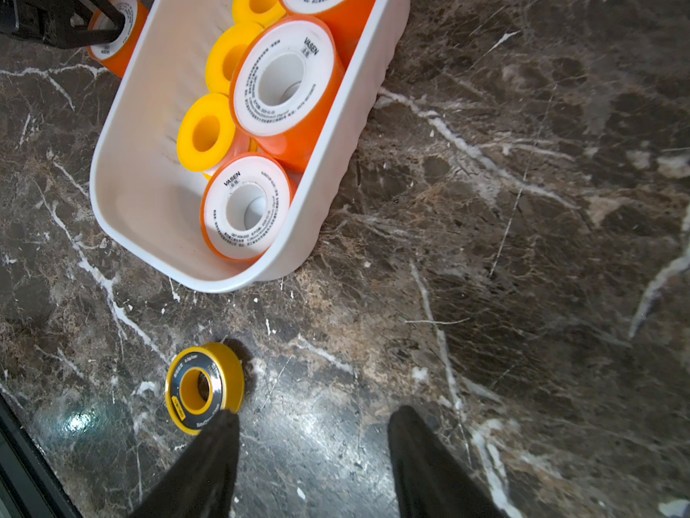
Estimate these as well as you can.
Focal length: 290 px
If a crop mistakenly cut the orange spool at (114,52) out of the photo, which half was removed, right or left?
Left.
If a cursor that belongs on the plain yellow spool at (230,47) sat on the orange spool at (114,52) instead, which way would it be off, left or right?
Left.
